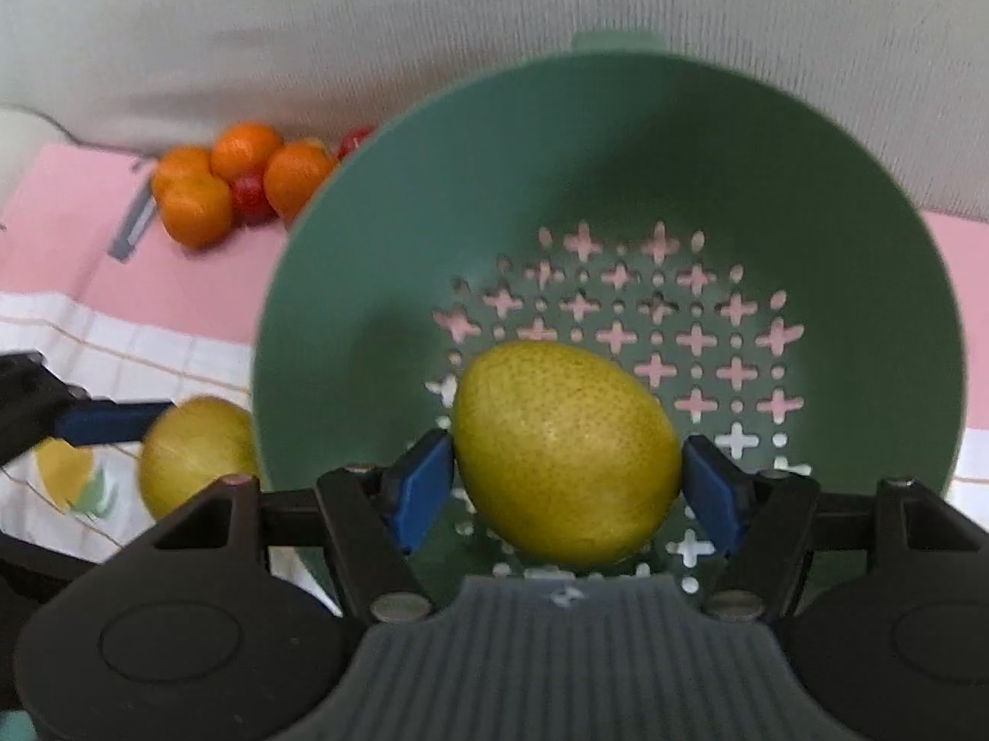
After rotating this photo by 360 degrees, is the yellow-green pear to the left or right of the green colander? Left
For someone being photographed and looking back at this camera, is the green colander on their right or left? Left
